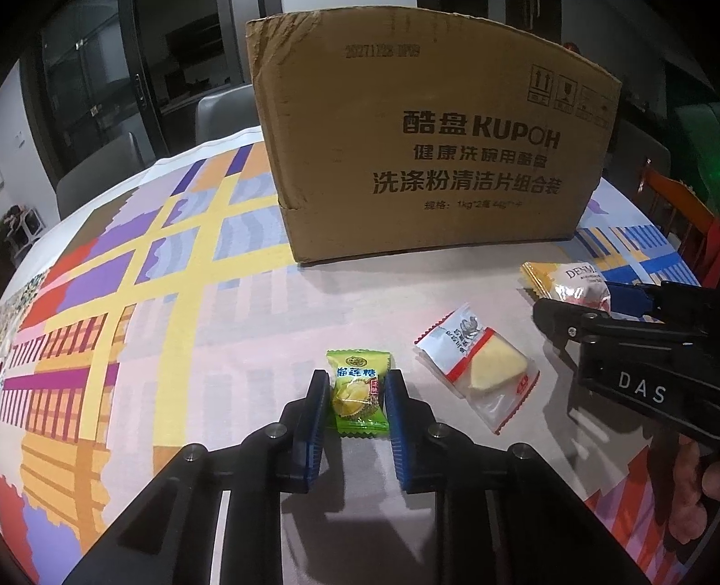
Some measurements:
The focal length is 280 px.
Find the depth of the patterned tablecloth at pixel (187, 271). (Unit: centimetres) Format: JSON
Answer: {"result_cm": 19.2}
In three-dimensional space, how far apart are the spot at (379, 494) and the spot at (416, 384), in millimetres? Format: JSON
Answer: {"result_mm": 55}
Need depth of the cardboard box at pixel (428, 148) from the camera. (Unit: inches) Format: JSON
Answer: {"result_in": 5.0}
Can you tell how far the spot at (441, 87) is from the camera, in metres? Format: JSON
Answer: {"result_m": 0.102}
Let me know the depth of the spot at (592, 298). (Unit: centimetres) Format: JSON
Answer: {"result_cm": 12.3}
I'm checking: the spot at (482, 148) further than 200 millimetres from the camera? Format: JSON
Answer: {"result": false}
